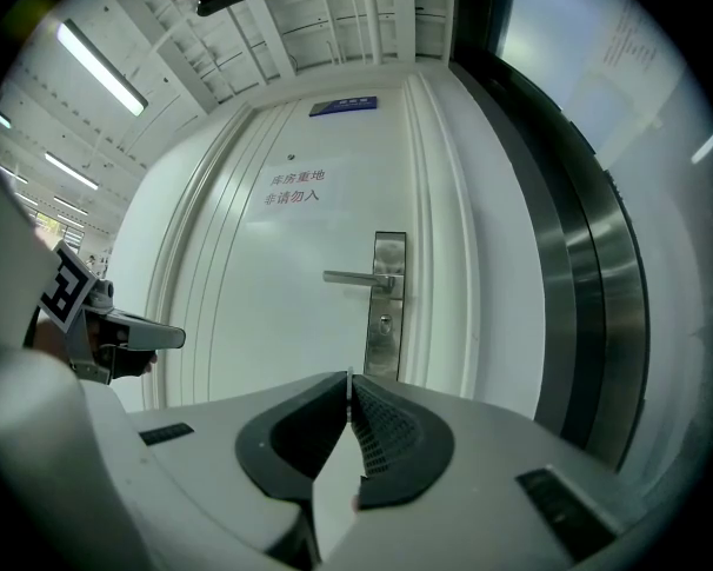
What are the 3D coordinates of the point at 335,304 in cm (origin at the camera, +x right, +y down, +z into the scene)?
(-4.5, 4.1, 38.1)

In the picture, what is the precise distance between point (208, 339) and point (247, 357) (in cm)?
15.8

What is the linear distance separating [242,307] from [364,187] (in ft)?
1.48

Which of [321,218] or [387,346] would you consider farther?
[321,218]

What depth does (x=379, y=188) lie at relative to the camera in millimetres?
435

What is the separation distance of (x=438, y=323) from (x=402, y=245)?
0.18 m

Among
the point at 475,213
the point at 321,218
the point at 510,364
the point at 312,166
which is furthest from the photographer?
the point at 312,166

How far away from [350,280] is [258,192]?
0.47 metres

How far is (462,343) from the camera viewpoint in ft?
0.90

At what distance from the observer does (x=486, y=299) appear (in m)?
0.30

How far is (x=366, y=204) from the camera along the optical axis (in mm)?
429

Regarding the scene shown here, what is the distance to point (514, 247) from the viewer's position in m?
0.32

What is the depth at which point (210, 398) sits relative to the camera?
0.37 meters

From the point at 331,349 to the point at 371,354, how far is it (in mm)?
85

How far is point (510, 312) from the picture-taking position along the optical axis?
0.29 meters

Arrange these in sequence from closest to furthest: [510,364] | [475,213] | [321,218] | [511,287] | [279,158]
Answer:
1. [510,364]
2. [511,287]
3. [475,213]
4. [321,218]
5. [279,158]

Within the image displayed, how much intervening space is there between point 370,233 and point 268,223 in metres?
0.29

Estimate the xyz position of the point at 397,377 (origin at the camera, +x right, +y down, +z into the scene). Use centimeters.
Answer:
(8.0, 18.1, 32.0)

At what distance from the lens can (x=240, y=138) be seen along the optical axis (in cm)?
64.5

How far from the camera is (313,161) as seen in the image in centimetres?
49.9

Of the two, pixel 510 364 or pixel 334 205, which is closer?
pixel 510 364

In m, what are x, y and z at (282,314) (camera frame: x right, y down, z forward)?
(-0.172, 0.069, 0.393)

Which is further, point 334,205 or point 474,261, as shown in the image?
point 334,205
